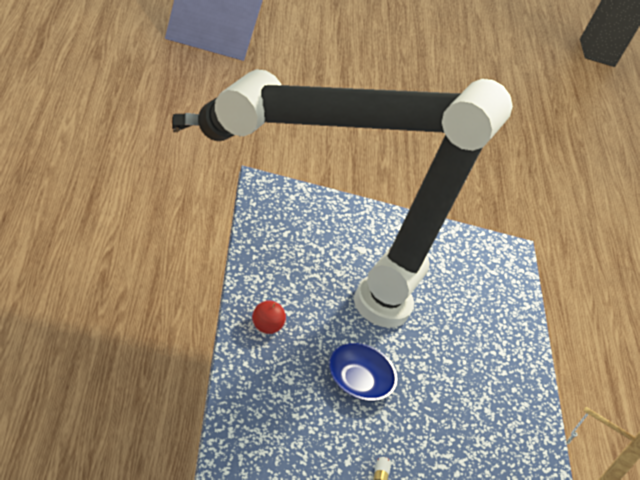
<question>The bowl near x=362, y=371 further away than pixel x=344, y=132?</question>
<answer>No.</answer>
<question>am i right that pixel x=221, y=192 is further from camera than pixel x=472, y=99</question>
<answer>Yes.</answer>
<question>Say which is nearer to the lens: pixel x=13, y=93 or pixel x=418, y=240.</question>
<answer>Pixel x=418, y=240.</answer>
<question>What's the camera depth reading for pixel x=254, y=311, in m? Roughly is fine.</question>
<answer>Approximately 2.1m.</answer>
